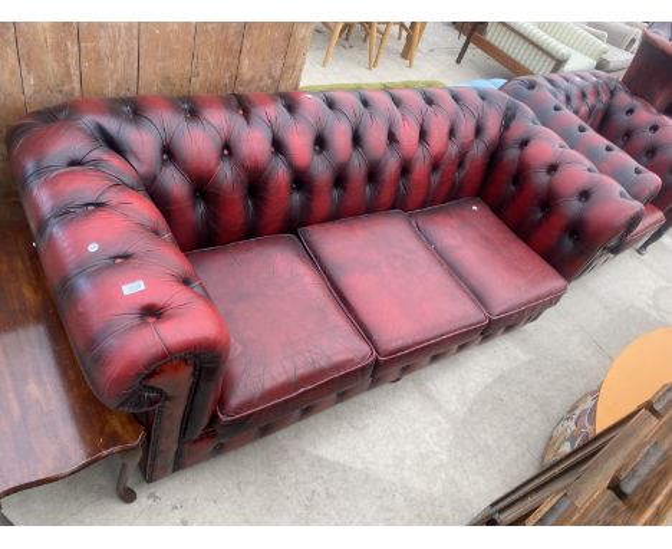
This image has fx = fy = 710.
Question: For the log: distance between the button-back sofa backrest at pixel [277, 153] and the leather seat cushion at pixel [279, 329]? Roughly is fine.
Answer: 0.5 m

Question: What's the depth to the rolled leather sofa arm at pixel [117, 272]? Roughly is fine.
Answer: 1.6 m

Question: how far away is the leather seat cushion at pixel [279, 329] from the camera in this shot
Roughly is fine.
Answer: 2.0 m

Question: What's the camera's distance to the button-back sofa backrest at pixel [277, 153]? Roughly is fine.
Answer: 2.1 m

